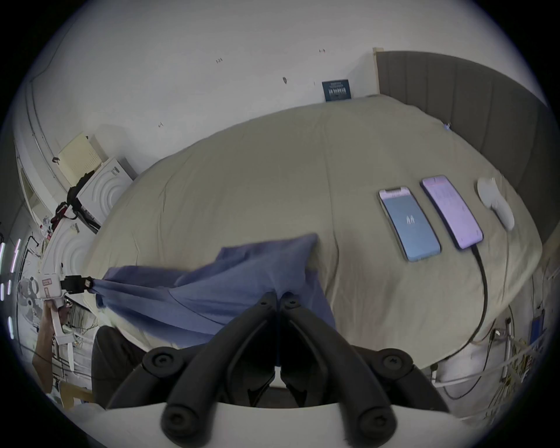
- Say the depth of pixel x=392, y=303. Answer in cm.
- Roughly 16.2 cm
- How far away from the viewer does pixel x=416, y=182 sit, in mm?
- Roughly 254 mm
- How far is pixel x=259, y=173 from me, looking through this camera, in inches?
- Roughly 16.4 in
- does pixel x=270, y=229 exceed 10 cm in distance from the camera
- Yes
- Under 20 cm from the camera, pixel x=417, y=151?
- No
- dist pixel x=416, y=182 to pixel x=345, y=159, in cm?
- Roughly 17.3 cm
